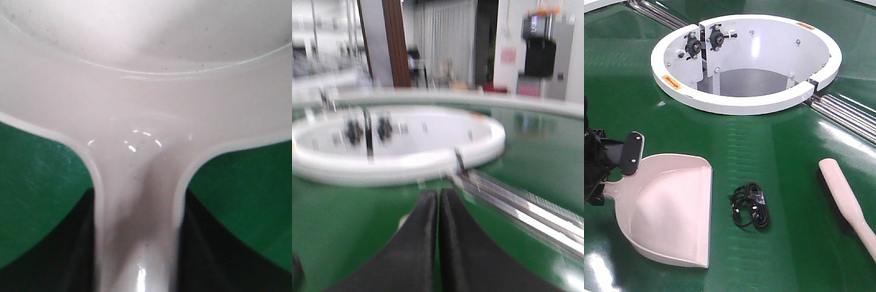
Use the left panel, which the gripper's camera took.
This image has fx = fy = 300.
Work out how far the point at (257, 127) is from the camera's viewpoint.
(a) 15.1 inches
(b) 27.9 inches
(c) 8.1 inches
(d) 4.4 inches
d
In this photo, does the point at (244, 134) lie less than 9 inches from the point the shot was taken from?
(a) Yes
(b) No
a
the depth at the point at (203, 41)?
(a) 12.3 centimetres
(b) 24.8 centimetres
a
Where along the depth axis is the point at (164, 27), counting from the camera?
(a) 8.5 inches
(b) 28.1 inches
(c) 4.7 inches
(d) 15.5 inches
c
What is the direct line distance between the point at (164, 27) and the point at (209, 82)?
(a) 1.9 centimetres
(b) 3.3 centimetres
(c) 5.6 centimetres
b
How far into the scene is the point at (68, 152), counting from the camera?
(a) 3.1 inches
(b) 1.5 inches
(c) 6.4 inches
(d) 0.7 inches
c
